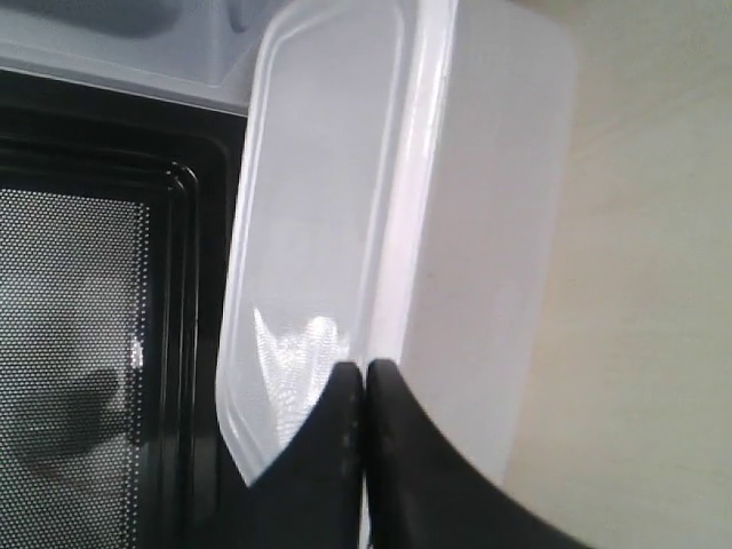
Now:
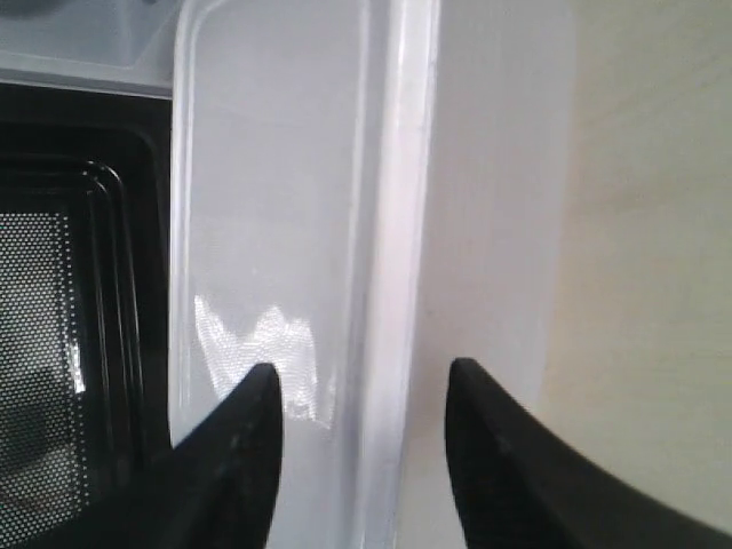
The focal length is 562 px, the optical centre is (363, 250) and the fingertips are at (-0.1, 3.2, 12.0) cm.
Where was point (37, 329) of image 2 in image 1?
[111, 318]
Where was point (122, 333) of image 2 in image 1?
[183, 326]
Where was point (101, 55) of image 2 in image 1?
[194, 74]
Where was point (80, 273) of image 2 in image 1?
[154, 267]
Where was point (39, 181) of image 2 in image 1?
[130, 175]
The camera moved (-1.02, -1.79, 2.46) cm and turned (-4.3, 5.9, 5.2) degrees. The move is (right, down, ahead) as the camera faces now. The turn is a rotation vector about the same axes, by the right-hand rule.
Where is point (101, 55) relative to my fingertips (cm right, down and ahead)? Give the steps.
Same point in image 1: (194, 74)
Lens distortion: small
With the camera's turn undone = (194, 74) rotated by (4.3, -5.9, -5.2) degrees = (105, 38)
Parallax in y = 38 - 55 = -17 px
Pixels from centre = 38 - 250 = -212 px
Depth = (focal length · move down - pixels from centre · move ahead) / parallax = (562 · (-1.79) - (-212) · 2.46) / (-17) = (-1005.98 - (-521.52)) / (-17) = -484.46 / (-17) = 28.5 cm
Right of the camera ≈ -13.1 cm
Down from the camera ≈ -9.8 cm
From the fingertips = (right, down, depth) - fingertips = (-13.1, -9.8, 28.5) - (-0.1, 3.2, 12.0) = (-13.0, -13.0, 16.5) cm
Would the fingertips close on that exact spot? no
